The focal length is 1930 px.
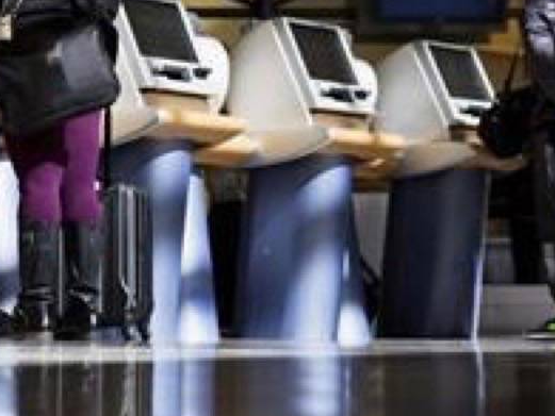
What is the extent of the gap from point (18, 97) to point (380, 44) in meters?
9.71

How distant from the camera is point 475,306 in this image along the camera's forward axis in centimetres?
953

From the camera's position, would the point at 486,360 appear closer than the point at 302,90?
Yes

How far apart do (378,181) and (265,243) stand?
190 cm

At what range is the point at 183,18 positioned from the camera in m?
8.01

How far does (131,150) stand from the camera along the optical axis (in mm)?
7725

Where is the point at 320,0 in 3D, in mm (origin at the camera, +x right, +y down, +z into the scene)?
(336, -1637, 15226)

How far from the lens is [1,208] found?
7.63 metres

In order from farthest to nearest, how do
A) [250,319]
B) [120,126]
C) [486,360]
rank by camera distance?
[250,319]
[120,126]
[486,360]

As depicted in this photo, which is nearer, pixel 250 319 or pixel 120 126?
pixel 120 126

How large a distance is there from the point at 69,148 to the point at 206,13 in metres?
8.08

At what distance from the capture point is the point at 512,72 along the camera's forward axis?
8323 mm

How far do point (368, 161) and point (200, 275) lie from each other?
1079 mm

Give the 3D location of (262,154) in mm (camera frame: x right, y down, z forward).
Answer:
(-65, -234, 8498)

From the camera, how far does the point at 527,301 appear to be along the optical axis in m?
11.3

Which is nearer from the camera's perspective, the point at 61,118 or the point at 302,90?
the point at 61,118

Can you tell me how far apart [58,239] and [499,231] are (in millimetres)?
7178

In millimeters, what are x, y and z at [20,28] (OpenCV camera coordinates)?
(-791, -555, 5906)

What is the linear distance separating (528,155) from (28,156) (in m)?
3.40

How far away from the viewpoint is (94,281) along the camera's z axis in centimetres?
619

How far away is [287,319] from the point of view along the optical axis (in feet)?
28.5

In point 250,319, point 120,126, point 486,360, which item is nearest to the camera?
point 486,360

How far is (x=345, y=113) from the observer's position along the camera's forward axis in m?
8.66
